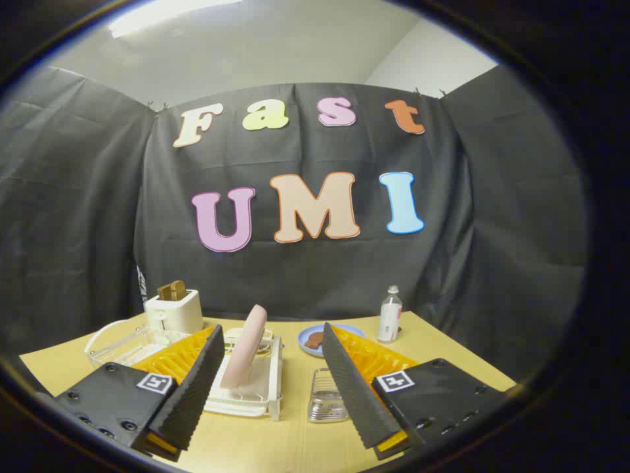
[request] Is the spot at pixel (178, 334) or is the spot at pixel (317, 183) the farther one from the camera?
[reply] spot at pixel (317, 183)
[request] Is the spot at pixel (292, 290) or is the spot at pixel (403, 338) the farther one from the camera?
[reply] spot at pixel (292, 290)
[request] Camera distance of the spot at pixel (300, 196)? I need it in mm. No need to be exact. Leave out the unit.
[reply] 858
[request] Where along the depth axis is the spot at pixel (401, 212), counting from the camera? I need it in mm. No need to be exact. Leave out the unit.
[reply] 859
